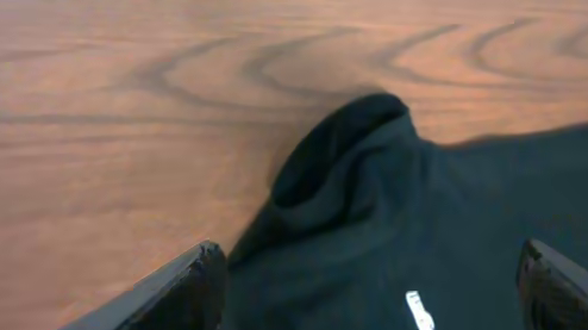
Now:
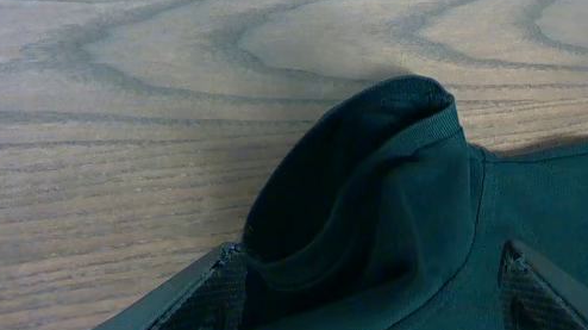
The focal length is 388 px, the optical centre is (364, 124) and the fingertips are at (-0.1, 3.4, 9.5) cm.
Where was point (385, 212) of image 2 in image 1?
[361, 183]
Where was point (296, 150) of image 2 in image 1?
[303, 143]
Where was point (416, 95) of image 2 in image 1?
[384, 107]
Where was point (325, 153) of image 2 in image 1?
[322, 143]
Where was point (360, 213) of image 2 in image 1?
[344, 183]
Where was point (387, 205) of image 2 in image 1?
[362, 178]
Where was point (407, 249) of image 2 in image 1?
[375, 206]
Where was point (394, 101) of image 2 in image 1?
[369, 111]
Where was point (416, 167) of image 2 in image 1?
[383, 154]
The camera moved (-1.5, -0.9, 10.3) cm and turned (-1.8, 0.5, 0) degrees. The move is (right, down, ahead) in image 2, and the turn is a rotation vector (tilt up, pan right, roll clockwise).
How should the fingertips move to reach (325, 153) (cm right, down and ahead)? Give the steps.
Same point in image 1: (322, 143)
Lens distortion: small
Corrected for the turn = (322, 143) rotated by (1.8, -0.5, 0) degrees = (319, 131)
Shift in y = 131 - 153 = -22 px
Pixels from centre = 131 - 124 = 7 px
Depth = (focal length * move down - pixels from centre * move ahead) / shift = (388 * (-0.9) - 7 * 10.3) / (-22) = (-349.2 - 72.1) / (-22) = -421.3 / (-22) = 19.2 cm
Right of the camera = (x - centre x) * depth / focal length = (325 - 364) * 19.2 / 388 = -1.9 cm
Down from the camera = (y - centre y) * depth / focal length = (153 - 124) * 19.2 / 388 = 1.4 cm
Offset = (right, down, depth) - fingertips = (-1.9, 1.4, 19.2) - (-0.1, 3.4, 9.5) = (-1.8, -2.0, 9.7) cm
Between the fingers? no
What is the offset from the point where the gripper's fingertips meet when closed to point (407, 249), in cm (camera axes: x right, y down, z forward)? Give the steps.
Same point in image 1: (375, 206)
Lens distortion: small
Corrected for the turn = (375, 206) rotated by (1.8, -0.5, 0) degrees = (372, 193)
Shift in y = 193 - 249 = -56 px
Pixels from centre = 193 - 124 = 69 px
Depth = (focal length * move down - pixels from centre * move ahead) / shift = (388 * (-0.9) - 69 * 10.3) / (-56) = (-349.2 - 710.7) / (-56) = -1059.9 / (-56) = 18.9 cm
Right of the camera = (x - centre x) * depth / focal length = (407 - 364) * 18.9 / 388 = 2.1 cm
Down from the camera = (y - centre y) * depth / focal length = (249 - 124) * 18.9 / 388 = 6.1 cm
Offset = (right, down, depth) - fingertips = (2.1, 6.1, 18.9) - (-0.1, 3.4, 9.5) = (2.2, 2.7, 9.4) cm
Between the fingers? no
